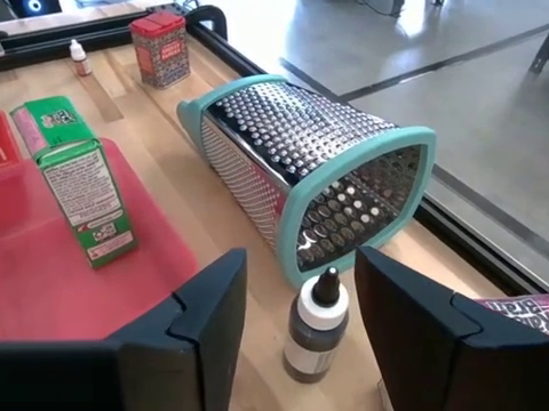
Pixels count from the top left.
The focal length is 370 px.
* **measured depth of the surface at (518, 250) (cm):** 150.6
* **estimated 3D distance, the surface at (430, 300) to the surface at (402, 230) (cm):** 30.9
* **d(the surface at (520, 219), the surface at (0, 25)) (cm):** 187.1
* **3D dist the surface at (426, 289) to the surface at (351, 250) (cm):** 26.3
* **closer one (the surface at (0, 25), the surface at (351, 250)):** surface at (351, 250)
